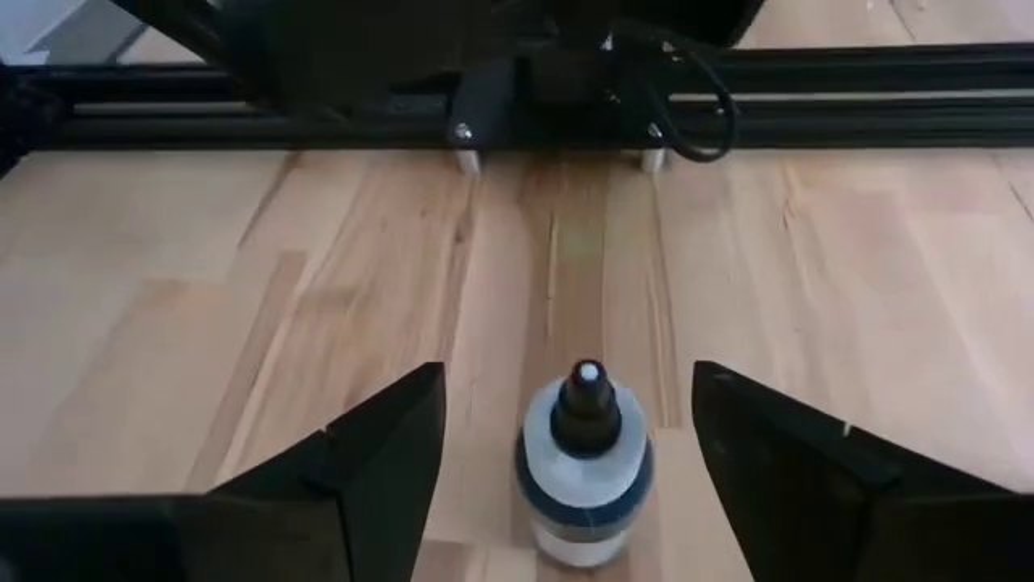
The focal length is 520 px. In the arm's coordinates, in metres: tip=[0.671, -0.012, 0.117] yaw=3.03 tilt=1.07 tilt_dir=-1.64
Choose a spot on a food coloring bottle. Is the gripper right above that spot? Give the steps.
Food coloring bottle: at (584, 469)
Going straight down, the gripper lands at: (576, 382)
Offset right in the image ≈ 0.001 m
Offset up in the image ≈ -0.014 m
Image right, in the arm's axes = (cos(yaw), sin(yaw)) = (cos(3.03), sin(3.03)) = (-0.994, 0.111)
Image up, in the arm's axes = (-sin(yaw), cos(yaw)) = (-0.111, -0.994)
Move = offset right · image right + offset up · image up = 0.001 · (-0.994, 0.111) + (-0.014) · (-0.111, -0.994) = (0.001, 0.014) m
Goal = tip + move = (0.671, -0.012) + (0.001, 0.014) = (0.672, 0.002) m
Length of the move = √(0.001² + 0.014²) = 0.014 m
Lined up (within 0.02 m)? 0.014 < 0.02, so yes
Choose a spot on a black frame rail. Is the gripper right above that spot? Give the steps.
Black frame rail: at (808, 97)
Going straight down, the gripper lands at: (576, 382)
Offset right in the image ≈ 0.158 m
Offset up in the image ≈ 0.247 m
Image right, in the arm's axes = (cos(yaw), sin(yaw)) = (cos(3.03), sin(3.03)) = (-0.994, 0.111)
Image up, in the arm's axes = (-sin(yaw), cos(yaw)) = (-0.111, -0.994)
Move = offset right · image right + offset up · image up = 0.158 · (-0.994, 0.111) + 0.247 · (-0.111, -0.994) = (-0.184, -0.228) m
Goal = tip + move = (0.671, -0.012) + (-0.184, -0.228) = (0.487, -0.240) m
Length of the move = √((-0.184)² + (-0.228)²) = 0.293 m
Lined up (within 0.02 m)? 0.293 ≥ 0.02, so no
